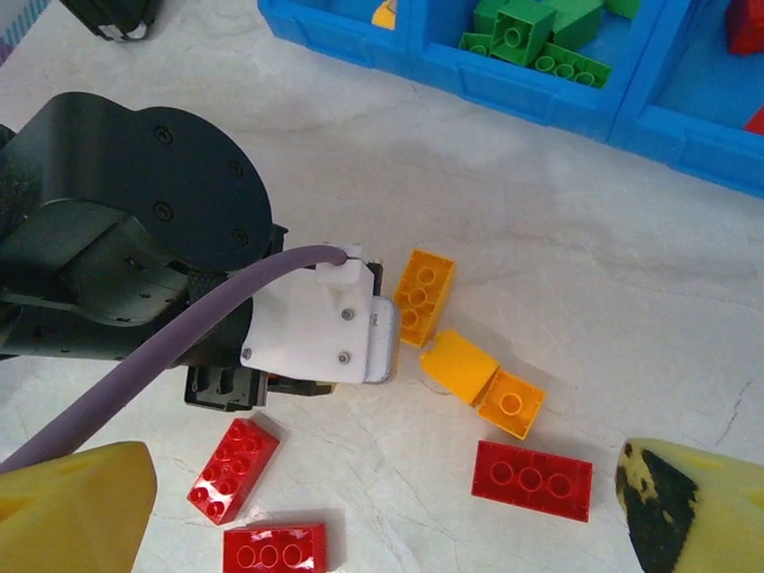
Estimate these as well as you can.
To push the green brick @ (523,20) aside, should the gripper travel along the left or right part of the frame? Answer in JSON.
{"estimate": "right"}
If the image were mistakenly rotated a full 360 degrees, which side of centre would the red lego @ (534,480) land on, left or right? Answer in JSON.
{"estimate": "right"}
